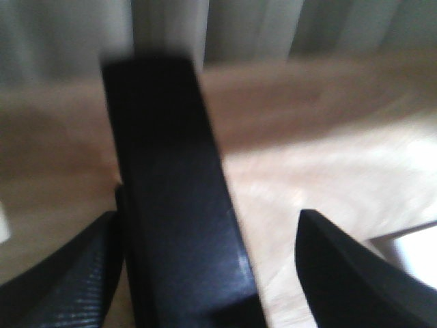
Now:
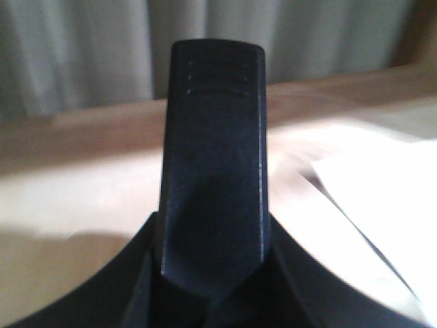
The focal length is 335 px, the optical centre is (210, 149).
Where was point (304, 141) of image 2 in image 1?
[363, 169]
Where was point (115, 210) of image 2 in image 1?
hidden
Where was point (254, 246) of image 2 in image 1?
moved
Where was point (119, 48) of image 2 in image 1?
out of view
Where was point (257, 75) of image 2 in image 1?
moved
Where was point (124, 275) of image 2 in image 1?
on the gripper
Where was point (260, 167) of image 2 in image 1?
moved
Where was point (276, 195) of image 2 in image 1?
hidden
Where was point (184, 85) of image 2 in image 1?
moved
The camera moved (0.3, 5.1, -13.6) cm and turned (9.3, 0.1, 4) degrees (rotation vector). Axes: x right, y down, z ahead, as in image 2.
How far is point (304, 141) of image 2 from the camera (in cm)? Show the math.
In image 1: (363, 169)
Lens distortion: small
Without the rotation = (363, 169) rotated by (-9.3, -0.1, -4) degrees = (368, 213)
Disparity in y = 213 - 141 = 72 px
Pixels from centre = 213 - 149 = 64 px
Depth = (focal length · move down - pixels from centre · move ahead) / disparity = (335 · 5.1 - 64 · (-13.6)) / 72 = (1708.5 - (-870.4)) / 72 = 2578.9 / 72 = 35.8 cm
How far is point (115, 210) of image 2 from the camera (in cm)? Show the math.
In image 1: hidden, so can't triangulate
Depth ≈ 27.8 cm
